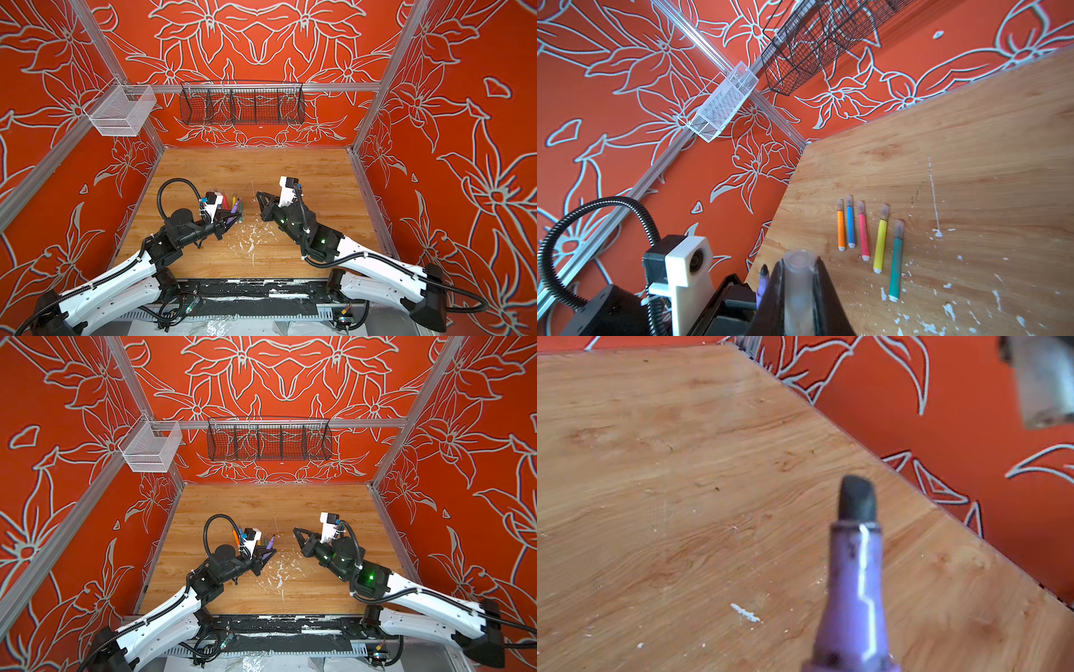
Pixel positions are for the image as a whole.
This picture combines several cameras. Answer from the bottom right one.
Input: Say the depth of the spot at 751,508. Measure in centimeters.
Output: 52.7 centimeters from the camera.
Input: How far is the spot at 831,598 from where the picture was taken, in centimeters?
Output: Close to 6.6 centimeters.
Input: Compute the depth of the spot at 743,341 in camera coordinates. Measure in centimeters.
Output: Maybe 89.7 centimeters.
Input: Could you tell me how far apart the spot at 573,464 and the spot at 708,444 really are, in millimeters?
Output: It comes to 160 millimeters.
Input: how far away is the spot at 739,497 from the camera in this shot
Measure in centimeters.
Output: Depth: 53.3 centimeters.
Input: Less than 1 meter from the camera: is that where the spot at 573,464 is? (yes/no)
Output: yes
